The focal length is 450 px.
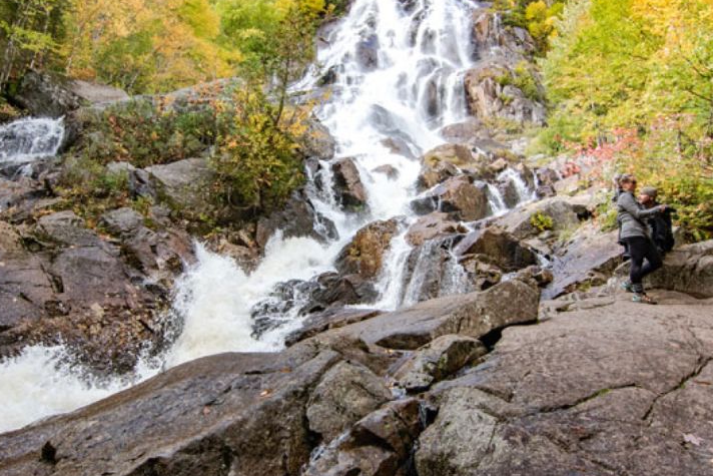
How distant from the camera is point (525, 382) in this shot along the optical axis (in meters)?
3.88

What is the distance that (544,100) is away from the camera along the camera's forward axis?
29.4m

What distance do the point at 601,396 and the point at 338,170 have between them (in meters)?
12.8

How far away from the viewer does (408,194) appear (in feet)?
55.6

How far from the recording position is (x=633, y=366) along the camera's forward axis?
4.04 metres

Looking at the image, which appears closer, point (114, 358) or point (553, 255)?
point (114, 358)

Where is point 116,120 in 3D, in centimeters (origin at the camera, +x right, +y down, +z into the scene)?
(-729, -357, 1326)

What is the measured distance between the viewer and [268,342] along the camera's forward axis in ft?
29.6

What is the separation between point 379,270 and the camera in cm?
1192

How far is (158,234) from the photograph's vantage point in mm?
10316

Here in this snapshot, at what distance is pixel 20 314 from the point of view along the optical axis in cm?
730

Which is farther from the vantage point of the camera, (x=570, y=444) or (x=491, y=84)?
(x=491, y=84)

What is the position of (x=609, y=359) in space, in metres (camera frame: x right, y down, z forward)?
(2.28, 1.09, 4.21)

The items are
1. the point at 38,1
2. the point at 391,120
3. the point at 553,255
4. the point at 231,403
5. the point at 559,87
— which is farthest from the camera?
the point at 391,120

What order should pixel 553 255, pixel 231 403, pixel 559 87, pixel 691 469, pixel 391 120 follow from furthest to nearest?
pixel 391 120 > pixel 559 87 > pixel 553 255 > pixel 231 403 > pixel 691 469

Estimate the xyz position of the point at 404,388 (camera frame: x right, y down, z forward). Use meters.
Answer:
(0.45, 1.43, 4.38)

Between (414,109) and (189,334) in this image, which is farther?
(414,109)

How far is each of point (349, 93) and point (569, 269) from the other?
21.5 meters

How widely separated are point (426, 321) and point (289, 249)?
7.25 metres

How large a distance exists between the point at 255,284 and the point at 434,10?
37.9 meters

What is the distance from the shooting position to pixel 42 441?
4406mm

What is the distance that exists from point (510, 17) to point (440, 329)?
1618 inches

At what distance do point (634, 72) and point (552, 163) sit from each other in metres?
5.43
